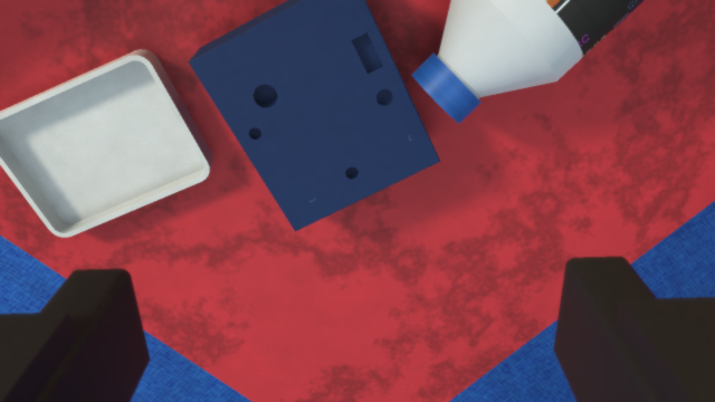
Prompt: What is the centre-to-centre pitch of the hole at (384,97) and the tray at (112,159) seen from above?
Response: 0.13 m.

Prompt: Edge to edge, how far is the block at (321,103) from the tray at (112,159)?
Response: 0.02 m.

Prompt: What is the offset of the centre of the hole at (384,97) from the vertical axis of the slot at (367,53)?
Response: 0.02 m.

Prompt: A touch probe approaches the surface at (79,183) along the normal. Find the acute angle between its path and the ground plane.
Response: 90°.

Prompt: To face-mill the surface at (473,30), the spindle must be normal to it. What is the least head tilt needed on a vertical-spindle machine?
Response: 52°.

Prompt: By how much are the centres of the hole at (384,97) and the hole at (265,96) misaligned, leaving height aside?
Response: 0.05 m.

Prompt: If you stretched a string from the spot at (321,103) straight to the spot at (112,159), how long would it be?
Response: 0.11 m.

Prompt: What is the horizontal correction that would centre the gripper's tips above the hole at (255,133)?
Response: 0.03 m.

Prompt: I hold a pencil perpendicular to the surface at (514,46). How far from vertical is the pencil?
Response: 33°.

